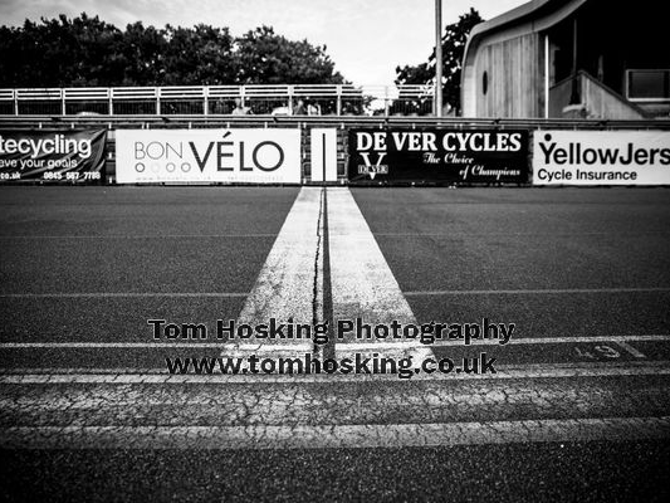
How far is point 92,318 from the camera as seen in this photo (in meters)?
3.91

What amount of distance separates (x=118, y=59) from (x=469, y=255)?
193 ft

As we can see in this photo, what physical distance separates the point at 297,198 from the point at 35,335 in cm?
905

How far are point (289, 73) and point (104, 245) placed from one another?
181 feet

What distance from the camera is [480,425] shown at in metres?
2.40

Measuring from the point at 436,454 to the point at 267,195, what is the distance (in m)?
11.2

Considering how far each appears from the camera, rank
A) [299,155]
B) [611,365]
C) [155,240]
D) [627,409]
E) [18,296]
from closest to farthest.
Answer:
[627,409]
[611,365]
[18,296]
[155,240]
[299,155]

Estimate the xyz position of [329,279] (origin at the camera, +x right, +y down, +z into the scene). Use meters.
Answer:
(-0.05, 0.28, 5.10)

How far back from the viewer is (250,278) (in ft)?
16.7

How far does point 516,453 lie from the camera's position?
7.15ft

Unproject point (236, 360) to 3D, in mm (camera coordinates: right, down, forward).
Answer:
(-602, 667, 3151)

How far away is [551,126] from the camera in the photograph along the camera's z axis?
1968cm

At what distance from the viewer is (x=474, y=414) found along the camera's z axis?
2.50m

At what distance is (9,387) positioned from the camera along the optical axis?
8.97 ft

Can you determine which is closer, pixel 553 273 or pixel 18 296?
pixel 18 296

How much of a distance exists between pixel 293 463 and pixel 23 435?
1.23 meters

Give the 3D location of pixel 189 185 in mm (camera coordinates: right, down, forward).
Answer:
(-4445, -2012, 15629)

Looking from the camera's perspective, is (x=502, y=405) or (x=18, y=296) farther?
(x=18, y=296)

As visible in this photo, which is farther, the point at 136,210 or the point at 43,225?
the point at 136,210

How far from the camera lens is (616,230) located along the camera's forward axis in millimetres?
8137

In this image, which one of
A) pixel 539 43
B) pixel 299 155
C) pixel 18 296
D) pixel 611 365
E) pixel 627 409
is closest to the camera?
pixel 627 409

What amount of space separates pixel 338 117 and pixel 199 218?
12.6 metres

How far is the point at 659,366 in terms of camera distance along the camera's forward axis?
3.05 meters
